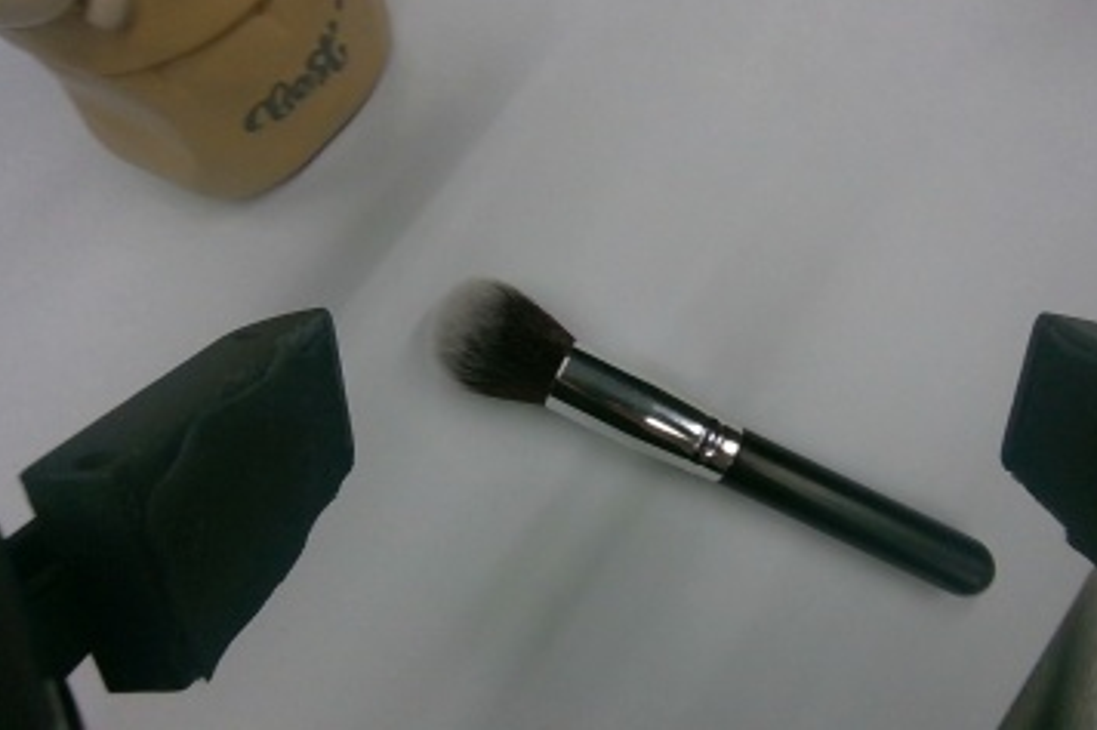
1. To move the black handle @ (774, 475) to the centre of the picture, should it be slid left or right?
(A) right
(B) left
B
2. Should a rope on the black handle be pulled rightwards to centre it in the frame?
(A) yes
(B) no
B
